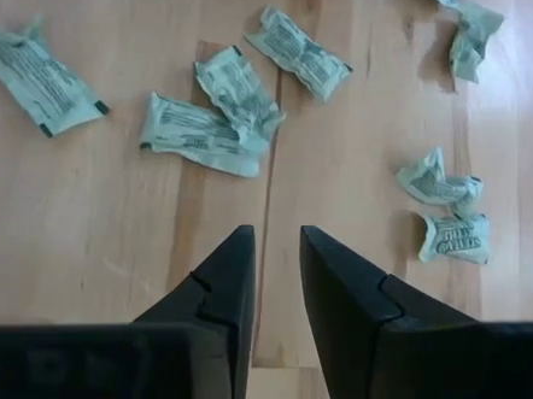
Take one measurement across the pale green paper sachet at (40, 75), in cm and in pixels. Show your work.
Real size: about 4.6 cm
Edges: (6, 31), (77, 124)
Size in pixels = sqrt((77 - 6)^2 + (124 - 31)^2) = 117 px
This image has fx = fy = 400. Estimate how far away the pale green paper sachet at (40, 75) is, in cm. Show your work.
Distance = focal length * real size / size in pixels = 400 * 4.6 / 117 = 15.7 cm
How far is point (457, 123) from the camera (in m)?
0.244
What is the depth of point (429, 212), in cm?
22.8
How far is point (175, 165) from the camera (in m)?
0.183
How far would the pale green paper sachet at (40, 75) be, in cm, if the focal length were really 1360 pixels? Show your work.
Distance = focal length * real size / size in pixels = 1360 * 4.6 / 117 = 53.5 cm
